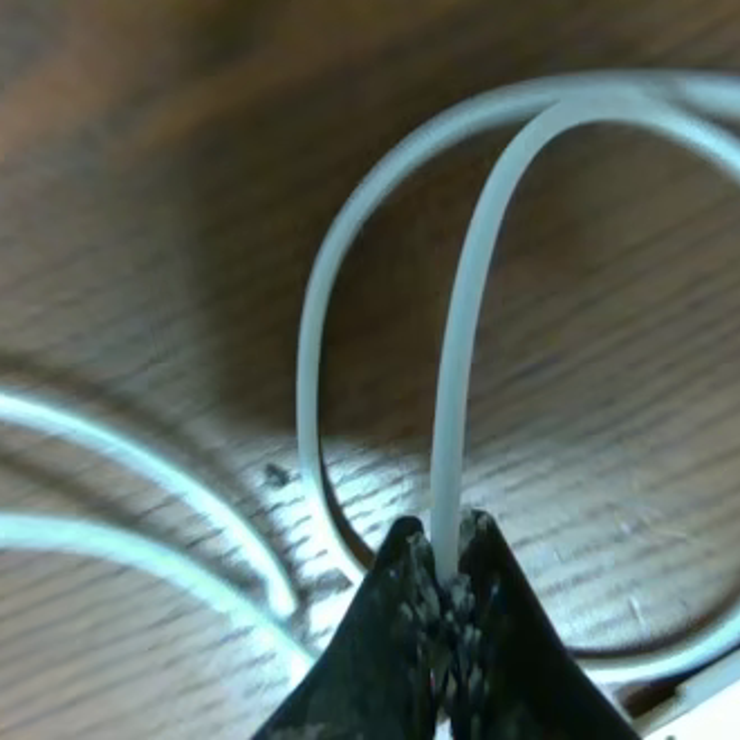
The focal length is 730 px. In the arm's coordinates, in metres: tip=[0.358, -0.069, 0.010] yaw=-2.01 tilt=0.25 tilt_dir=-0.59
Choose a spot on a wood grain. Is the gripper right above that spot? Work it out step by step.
Wood grain: at (59, 124)
Where the gripper would land: (423, 528)
Gap right in the picture ~ -0.050 m
Gap up in the picture ~ 0.062 m
Picture right, in the arm's axes = (cos(yaw), sin(yaw)) = (cos(-2.01), sin(-2.01)) = (-0.425, -0.905)
Picture up, in the arm's axes = (-sin(yaw), cos(yaw)) = (0.905, -0.425)
Move = gap right * picture right + gap up * picture up = -0.050 * (-0.425, -0.905) + 0.062 * (0.905, -0.425) = (0.077, 0.019) m
New position = tip + move = (0.358, -0.069) + (0.077, 0.019) = (0.435, -0.050) m
Length of the move = sqrt(0.077**2 + 0.019**2) = 0.079 m
Lined up (within 0.02 m)? 0.079 >= 0.02, so no
